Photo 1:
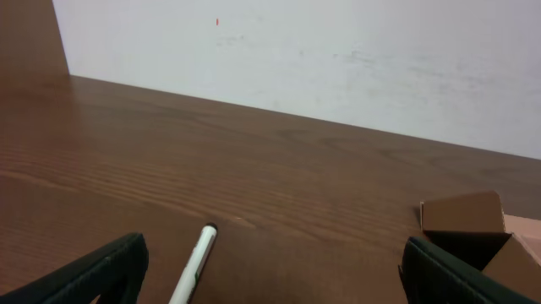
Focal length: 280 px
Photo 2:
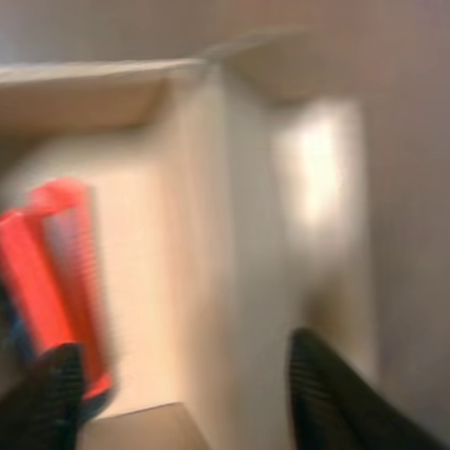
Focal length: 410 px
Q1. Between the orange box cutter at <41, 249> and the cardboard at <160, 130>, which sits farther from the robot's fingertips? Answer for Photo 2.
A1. The cardboard.

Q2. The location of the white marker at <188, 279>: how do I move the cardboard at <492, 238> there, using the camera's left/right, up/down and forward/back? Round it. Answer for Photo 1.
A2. 0.29 m left, 0.03 m down and 0.02 m back.

